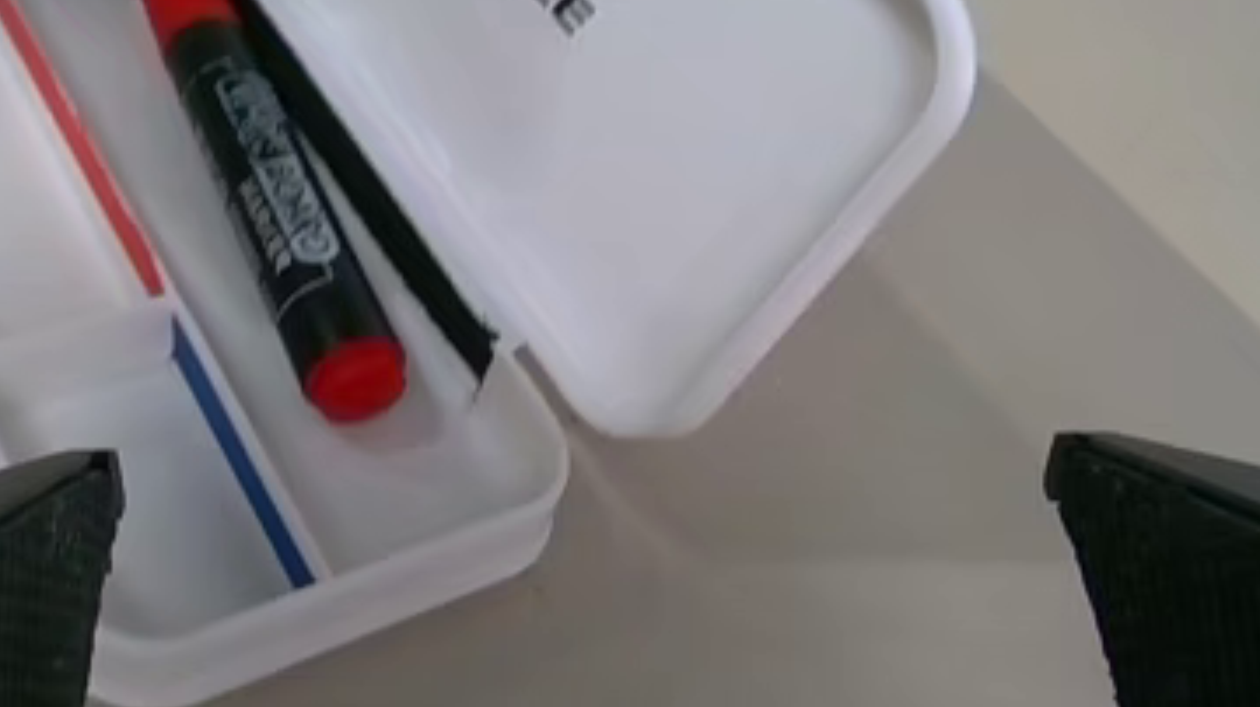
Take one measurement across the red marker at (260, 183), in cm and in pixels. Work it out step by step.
Physical size ~ 1.7 cm
Edges: (224, 200), (310, 160)
Size in the image = sqrt((310 - 224)**2 + (200 - 160)**2) = 95 px
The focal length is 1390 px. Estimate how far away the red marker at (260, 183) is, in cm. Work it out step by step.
Depth = focal length * physical size / size in the image = 1390 * 1.7 / 95 = 24.9 cm
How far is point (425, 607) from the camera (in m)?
0.21
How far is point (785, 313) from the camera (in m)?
0.21
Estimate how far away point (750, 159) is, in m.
0.21
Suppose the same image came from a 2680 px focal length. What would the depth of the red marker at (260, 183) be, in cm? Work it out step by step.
Depth = focal length * physical size / size in the image = 2680 * 1.7 / 95 = 48.0 cm
